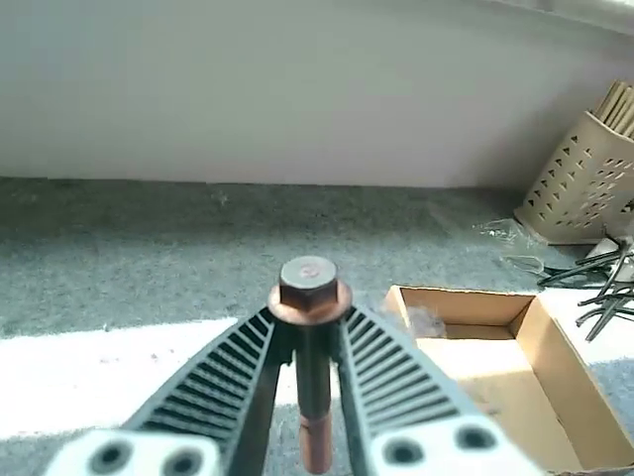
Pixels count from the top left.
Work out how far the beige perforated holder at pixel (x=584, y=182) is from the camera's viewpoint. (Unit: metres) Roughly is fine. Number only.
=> 0.55
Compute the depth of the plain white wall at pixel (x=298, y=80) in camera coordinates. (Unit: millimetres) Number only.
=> 448
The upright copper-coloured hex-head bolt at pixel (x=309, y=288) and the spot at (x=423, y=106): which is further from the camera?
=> spot at (x=423, y=106)
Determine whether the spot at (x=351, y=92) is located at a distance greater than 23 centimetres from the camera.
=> yes
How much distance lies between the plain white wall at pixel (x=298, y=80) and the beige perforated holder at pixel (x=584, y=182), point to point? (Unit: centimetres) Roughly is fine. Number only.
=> 37
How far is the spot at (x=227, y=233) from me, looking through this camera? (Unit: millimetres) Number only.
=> 447
